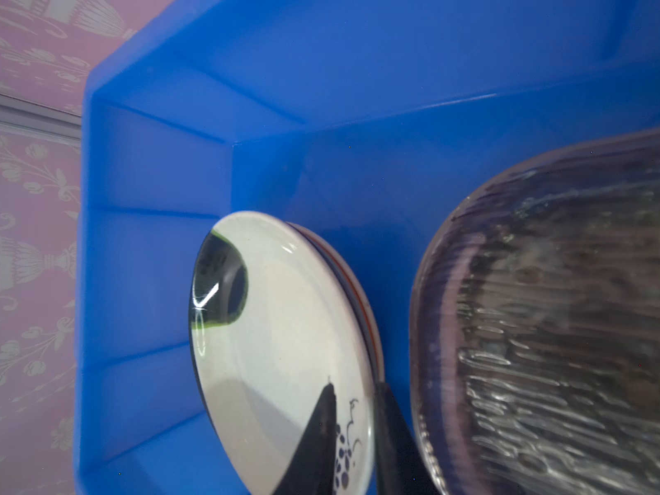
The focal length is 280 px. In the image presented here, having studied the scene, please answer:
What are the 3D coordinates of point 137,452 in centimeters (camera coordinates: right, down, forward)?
(-13.4, 13.4, 20.9)

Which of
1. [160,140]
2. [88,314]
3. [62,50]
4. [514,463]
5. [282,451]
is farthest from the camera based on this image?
[62,50]

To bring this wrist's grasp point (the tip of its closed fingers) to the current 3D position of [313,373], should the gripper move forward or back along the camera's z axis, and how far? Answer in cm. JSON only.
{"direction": "forward", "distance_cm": 5.3}

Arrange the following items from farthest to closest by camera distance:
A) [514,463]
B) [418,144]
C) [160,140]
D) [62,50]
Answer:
[62,50], [160,140], [418,144], [514,463]

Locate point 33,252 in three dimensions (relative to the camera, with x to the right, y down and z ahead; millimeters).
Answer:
(-470, 7, 482)

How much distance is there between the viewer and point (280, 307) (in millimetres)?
159

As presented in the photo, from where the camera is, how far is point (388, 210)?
153 millimetres

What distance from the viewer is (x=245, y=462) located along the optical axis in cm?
17.2

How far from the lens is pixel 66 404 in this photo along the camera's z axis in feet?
1.709

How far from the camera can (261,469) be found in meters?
0.167

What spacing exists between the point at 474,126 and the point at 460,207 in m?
0.047

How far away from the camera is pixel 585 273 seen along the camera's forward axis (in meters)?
0.089

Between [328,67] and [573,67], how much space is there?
0.094 m

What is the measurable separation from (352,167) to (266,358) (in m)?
0.120

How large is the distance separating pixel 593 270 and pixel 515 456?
7.5 centimetres

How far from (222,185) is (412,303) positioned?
0.641 ft

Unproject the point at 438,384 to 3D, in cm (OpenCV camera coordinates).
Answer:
(4.7, 5.5, 11.8)

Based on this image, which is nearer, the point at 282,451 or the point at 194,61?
the point at 194,61

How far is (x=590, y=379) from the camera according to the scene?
0.305 feet

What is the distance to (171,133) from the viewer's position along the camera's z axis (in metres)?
0.215

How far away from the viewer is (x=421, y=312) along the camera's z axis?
0.386 feet

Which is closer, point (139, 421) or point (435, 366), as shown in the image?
point (435, 366)

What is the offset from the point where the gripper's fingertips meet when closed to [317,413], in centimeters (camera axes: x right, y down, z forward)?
(-1.2, -0.4, -1.4)

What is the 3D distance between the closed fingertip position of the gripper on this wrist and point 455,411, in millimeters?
52

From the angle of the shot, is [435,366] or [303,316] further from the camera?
[303,316]

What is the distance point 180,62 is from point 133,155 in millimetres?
100

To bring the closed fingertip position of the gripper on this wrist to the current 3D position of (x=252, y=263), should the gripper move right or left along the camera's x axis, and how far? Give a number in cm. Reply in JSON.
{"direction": "left", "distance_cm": 5.2}
